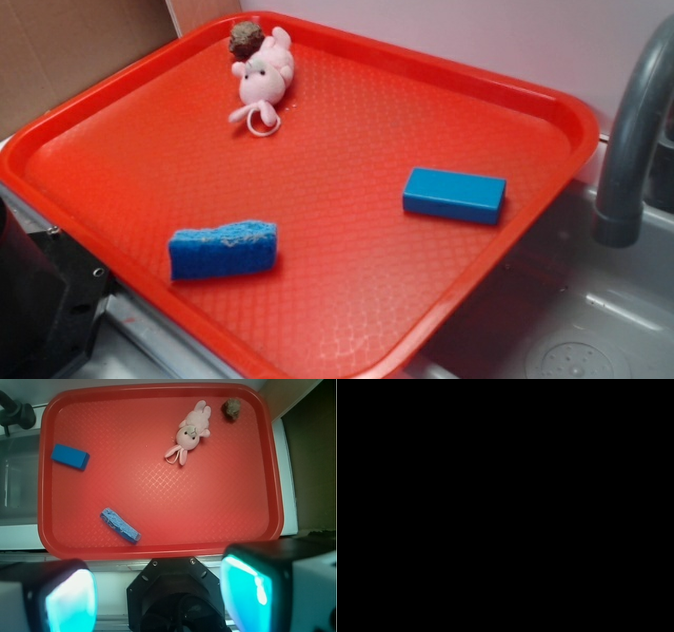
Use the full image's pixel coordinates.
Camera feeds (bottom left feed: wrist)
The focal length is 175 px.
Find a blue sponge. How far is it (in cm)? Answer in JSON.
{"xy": [120, 525], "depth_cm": 26.2}
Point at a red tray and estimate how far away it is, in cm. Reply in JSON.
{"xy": [158, 550], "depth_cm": 27.6}
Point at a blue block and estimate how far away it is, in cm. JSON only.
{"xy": [70, 456], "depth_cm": 28.0}
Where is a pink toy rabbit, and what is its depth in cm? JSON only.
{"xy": [190, 433], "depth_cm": 26.6}
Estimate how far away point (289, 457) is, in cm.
30.7
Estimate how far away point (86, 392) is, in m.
0.294
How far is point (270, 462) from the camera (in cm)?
29.6
